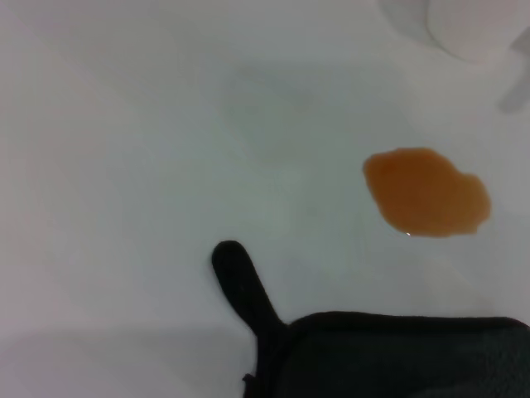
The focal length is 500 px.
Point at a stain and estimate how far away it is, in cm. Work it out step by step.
Location: (422, 195)
Edges: (371, 192), (487, 192)
Apparent size = 487 - 371 = 116 px
Actual size ≈ 6.0 cm
Distance from the camera = focal length × actual size / apparent size = 500 × 6.0 / 116 = 25.9 cm
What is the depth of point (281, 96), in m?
0.265
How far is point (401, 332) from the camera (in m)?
0.212
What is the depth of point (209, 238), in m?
0.225
